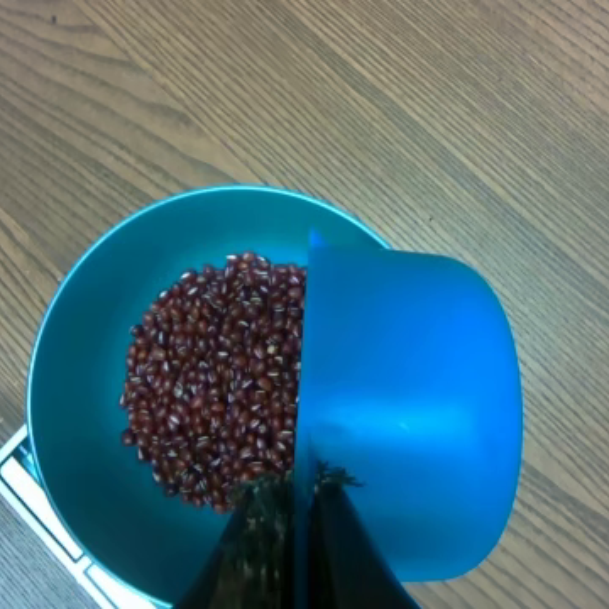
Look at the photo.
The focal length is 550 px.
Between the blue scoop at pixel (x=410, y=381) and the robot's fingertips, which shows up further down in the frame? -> The robot's fingertips.
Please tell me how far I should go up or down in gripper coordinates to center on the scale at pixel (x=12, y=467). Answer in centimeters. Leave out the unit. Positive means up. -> -13.5
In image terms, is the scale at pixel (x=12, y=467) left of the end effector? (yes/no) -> Yes.
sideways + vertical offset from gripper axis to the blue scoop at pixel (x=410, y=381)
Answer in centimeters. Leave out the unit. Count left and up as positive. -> (-1.6, +2.4)
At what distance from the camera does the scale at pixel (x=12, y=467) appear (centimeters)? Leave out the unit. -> 29.8
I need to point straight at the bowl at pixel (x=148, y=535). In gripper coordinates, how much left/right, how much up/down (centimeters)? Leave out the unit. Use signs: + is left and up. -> (+7.1, -12.0)
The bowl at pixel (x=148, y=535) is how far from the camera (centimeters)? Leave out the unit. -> 23.8
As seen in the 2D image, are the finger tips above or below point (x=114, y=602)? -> Above.
